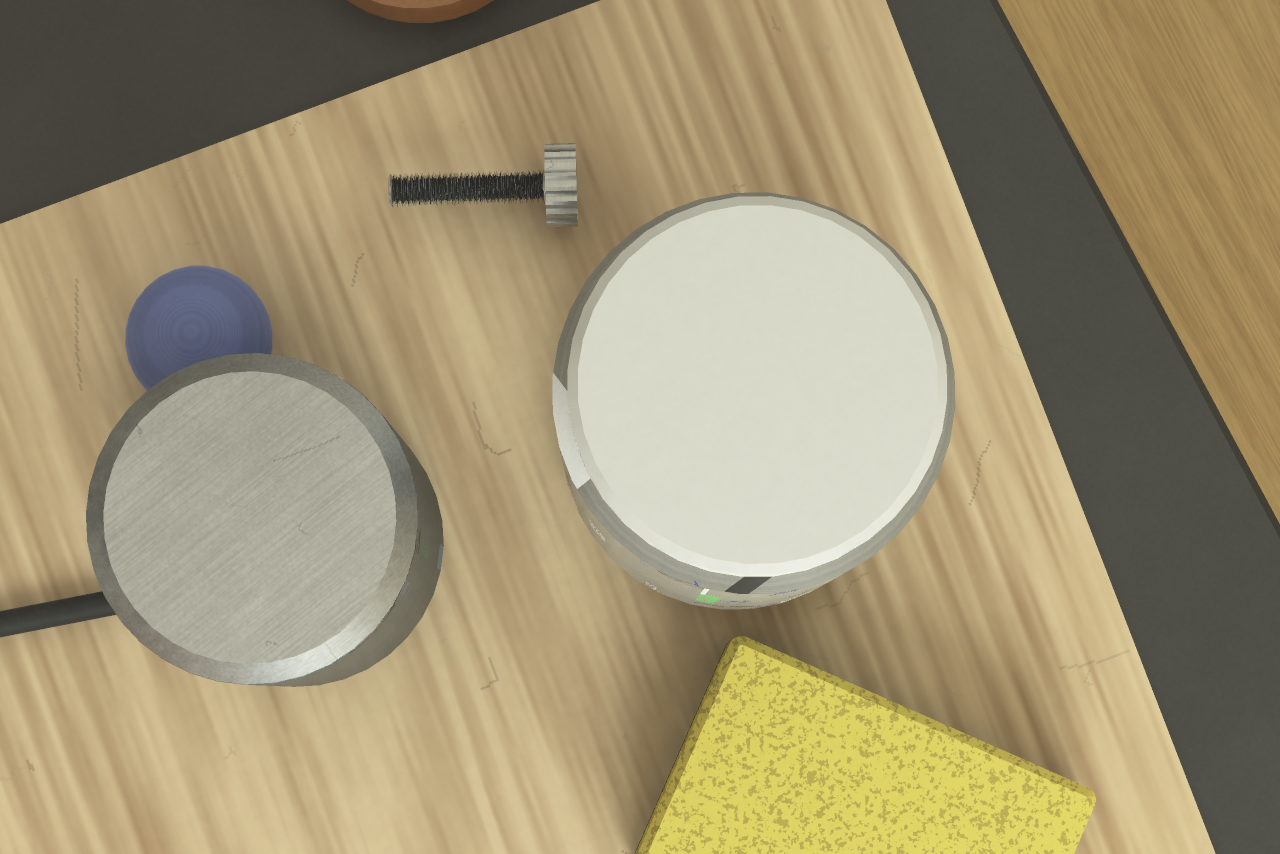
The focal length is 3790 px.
How far is the can at pixel (263,524) from me, looking through this camera? Roughly is fine.
Answer: About 75 centimetres from the camera.
depth from camera for the bolt at pixel (503,187)
Roughly is fine.
Answer: Close to 86 centimetres.
Hey, which is nearer the camera, the ball at pixel (193,322) or the jar at pixel (751,399)?
Answer: It looks like the jar is nearer.
Measure the straight-line distance from the jar at pixel (751,399) to the ball at pixel (193,322). Roughly is fine.
Answer: approx 17 centimetres
The point at (157,517) and the point at (134,101): which of them is farther from the lens?
Answer: The farther one is the point at (134,101).
